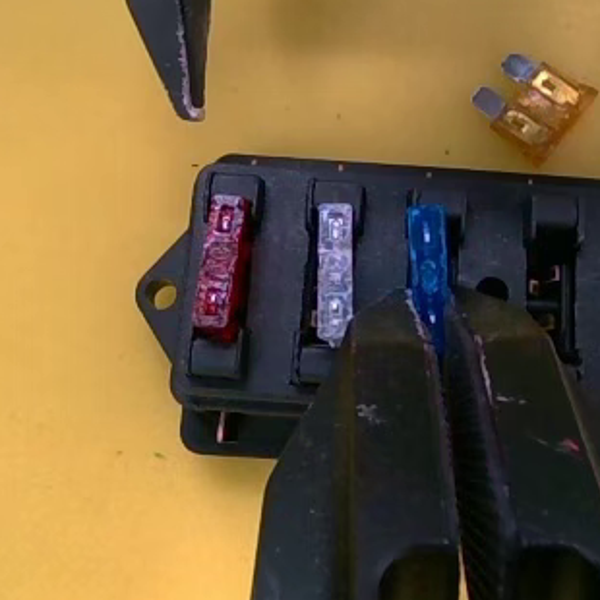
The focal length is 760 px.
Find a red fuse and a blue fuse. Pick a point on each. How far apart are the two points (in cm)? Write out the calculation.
Red fuse: pixel (231, 235), depth ≈ 10.4 cm
Blue fuse: pixel (424, 219), depth ≈ 10.4 cm
Offset in the image plane ≈ 2.7 cm
Depth offset = 10.4 − 10.4 = 0.0 cm
Total distance = √(offset in the image plane² + depth offset²) = √(2.7² + 0.0²) = 2.7 cm
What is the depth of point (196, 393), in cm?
10.3
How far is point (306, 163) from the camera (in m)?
0.120
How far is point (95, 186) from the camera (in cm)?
13.4
